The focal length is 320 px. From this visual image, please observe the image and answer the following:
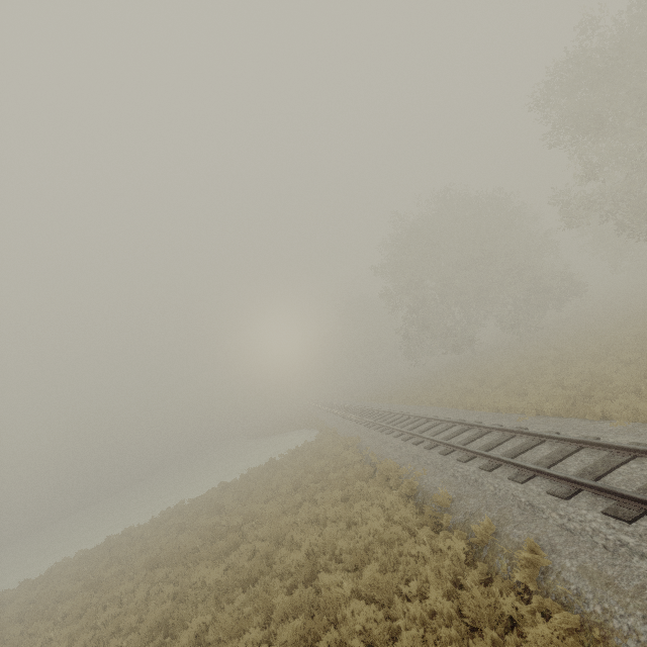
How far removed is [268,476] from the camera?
21422 mm

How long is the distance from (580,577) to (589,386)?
9.38 m

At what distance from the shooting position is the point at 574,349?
20.0 meters

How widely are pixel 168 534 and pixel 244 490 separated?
4.39 metres

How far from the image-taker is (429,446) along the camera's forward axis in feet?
41.5

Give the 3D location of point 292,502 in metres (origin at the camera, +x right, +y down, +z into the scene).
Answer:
(-1.31, 7.63, 13.75)

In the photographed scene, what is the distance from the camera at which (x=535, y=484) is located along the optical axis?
743 centimetres

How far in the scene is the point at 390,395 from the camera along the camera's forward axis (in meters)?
32.6

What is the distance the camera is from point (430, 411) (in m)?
18.9

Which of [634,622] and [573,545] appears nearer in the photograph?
[634,622]

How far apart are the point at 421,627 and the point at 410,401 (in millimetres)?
18870

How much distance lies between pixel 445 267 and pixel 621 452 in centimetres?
2923

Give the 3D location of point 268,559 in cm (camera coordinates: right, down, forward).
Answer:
(-175, 750, 1027)

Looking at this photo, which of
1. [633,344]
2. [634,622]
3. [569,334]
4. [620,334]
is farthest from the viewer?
[569,334]

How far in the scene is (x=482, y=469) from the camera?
9.12 metres

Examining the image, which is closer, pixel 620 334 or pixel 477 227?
pixel 620 334

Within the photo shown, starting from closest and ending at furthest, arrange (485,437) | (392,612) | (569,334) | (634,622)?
(634,622) → (392,612) → (485,437) → (569,334)

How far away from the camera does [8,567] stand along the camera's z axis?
34.1m

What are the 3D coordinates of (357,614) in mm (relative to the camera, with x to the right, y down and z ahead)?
(669, 5745, 6395)

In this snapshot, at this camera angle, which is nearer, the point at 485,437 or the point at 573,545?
the point at 573,545

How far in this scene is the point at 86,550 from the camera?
20188 millimetres
